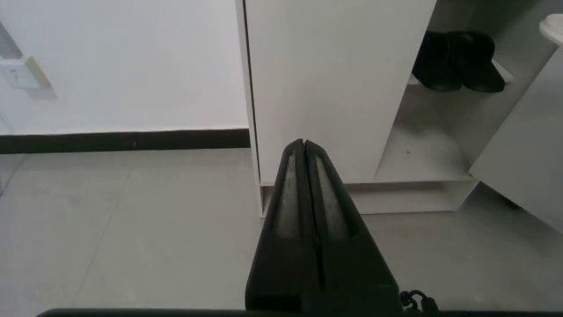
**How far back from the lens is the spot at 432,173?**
The spot at 432,173 has a depth from the camera of 0.601 m.

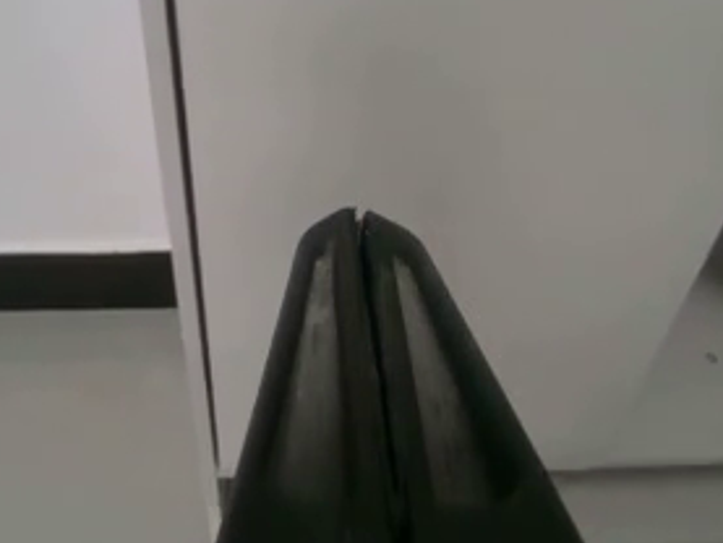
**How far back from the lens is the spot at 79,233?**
The spot at 79,233 has a depth from the camera of 0.675 m.

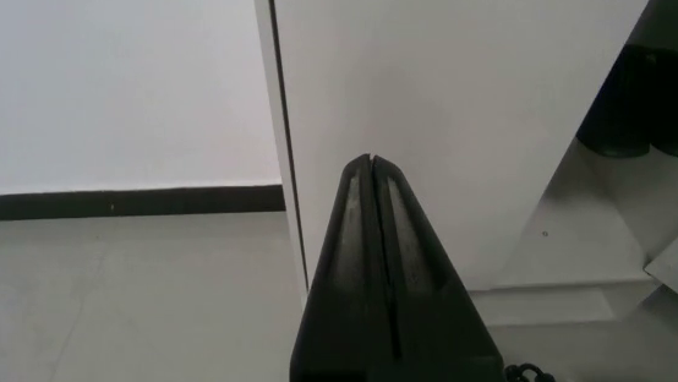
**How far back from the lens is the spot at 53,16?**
The spot at 53,16 has a depth from the camera of 0.483 m.

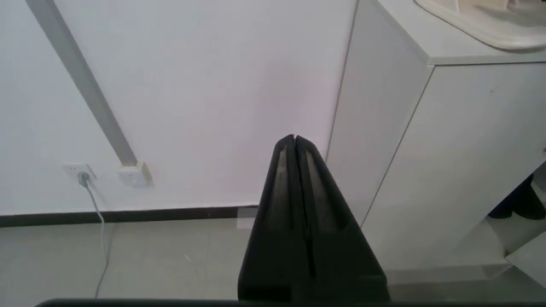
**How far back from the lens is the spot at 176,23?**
The spot at 176,23 has a depth from the camera of 0.495 m.

